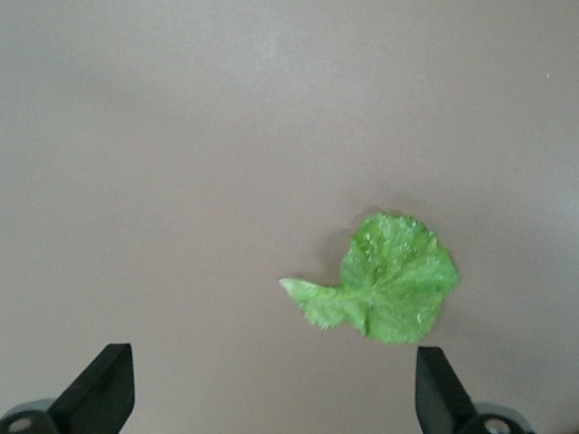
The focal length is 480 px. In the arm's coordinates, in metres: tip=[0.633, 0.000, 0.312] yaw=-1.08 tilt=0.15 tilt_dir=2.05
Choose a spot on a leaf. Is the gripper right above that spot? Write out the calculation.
Leaf: at (397, 273)
Where the gripper would land: (343, 226)
Offset right in the picture ≈ 0.052 m
Offset up in the picture ≈ -0.043 m
Picture right, in the arm's axes = (cos(yaw), sin(yaw)) = (cos(-1.08), sin(-1.08)) = (0.471, -0.882)
Picture up, in the arm's axes = (-sin(yaw), cos(yaw)) = (0.882, 0.471)
Move = offset right * picture right + offset up * picture up = 0.052 * (0.471, -0.882) + (-0.043) * (0.882, 0.471) = (-0.013, -0.066) m
Goal = tip + move = (0.633, 0.000) + (-0.013, -0.066) = (0.620, -0.066) m
Distance to move = sqrt((-0.013)^2 + (-0.066)^2) = 0.067 m
Lined up (within 0.02 m)? 0.067 >= 0.02, so no
